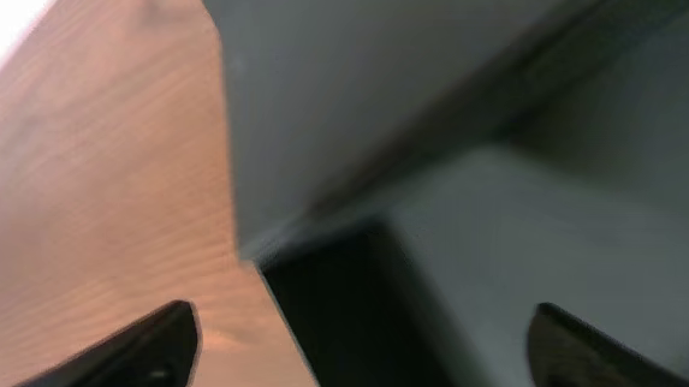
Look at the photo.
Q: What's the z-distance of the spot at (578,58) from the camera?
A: 6.6 inches.
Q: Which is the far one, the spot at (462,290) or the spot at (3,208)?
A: The spot at (3,208).
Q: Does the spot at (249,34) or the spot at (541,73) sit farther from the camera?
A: The spot at (249,34).
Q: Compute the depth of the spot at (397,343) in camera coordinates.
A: 7.5 inches.
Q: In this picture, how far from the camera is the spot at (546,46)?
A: 6.9 inches.
